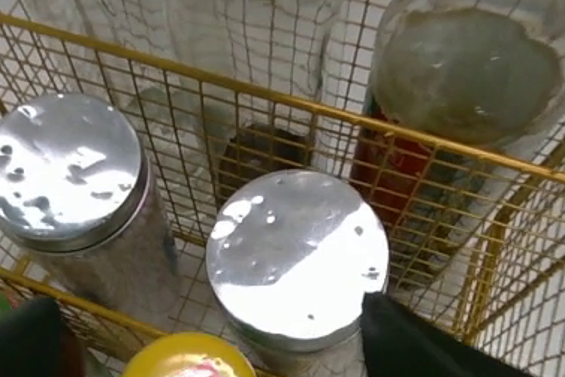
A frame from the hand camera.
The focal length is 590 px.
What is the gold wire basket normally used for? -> Holding and organising items
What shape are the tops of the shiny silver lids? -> Round and flat
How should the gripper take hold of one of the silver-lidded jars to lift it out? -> Grip it firmly but gently around its sides and lift it straight up, clear of the wire.
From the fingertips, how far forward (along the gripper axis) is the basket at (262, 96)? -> About 7.2 cm
